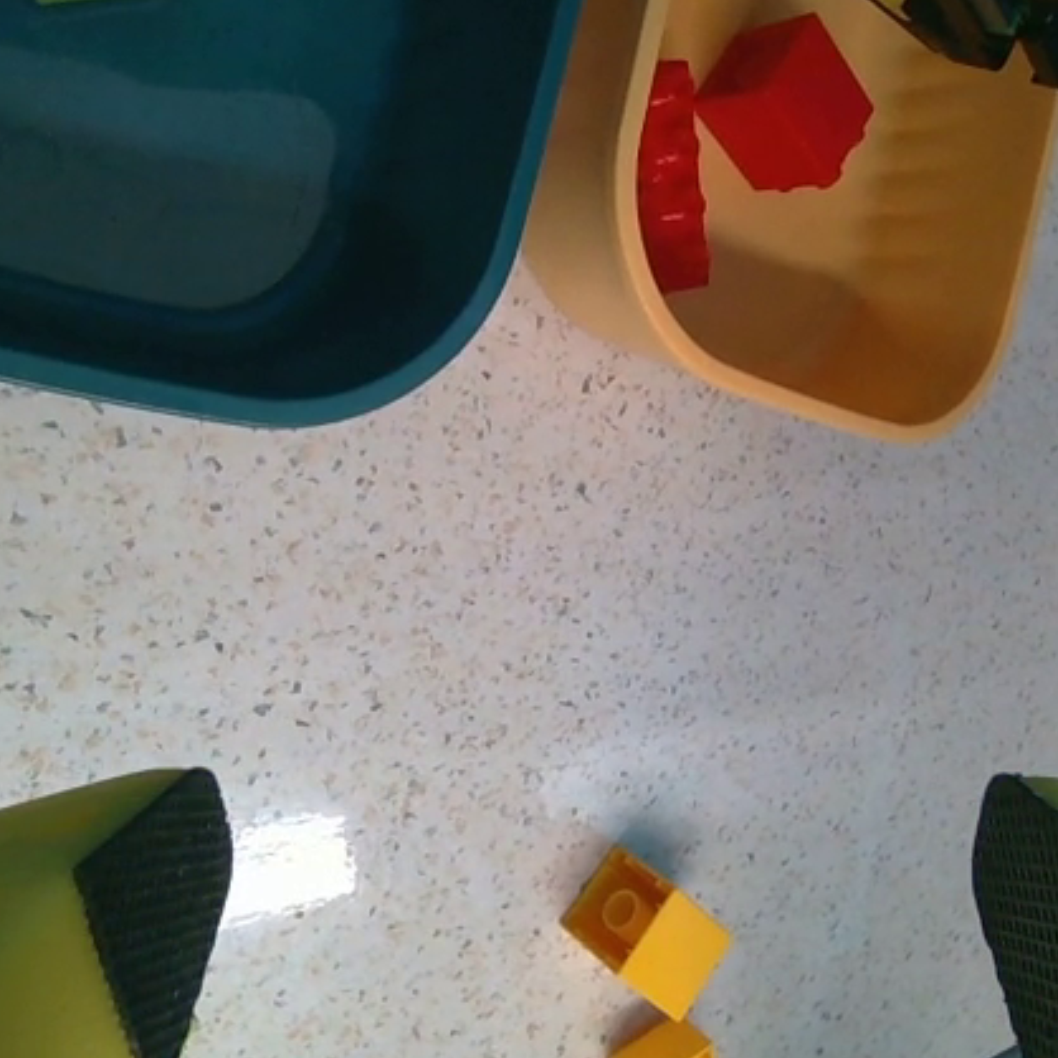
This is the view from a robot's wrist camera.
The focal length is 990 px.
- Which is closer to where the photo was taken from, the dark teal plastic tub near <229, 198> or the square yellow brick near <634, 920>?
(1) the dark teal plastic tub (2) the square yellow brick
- 1
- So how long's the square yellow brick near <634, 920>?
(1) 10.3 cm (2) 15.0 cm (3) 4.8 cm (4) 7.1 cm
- 3
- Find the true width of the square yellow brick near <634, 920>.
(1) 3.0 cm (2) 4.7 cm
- 1
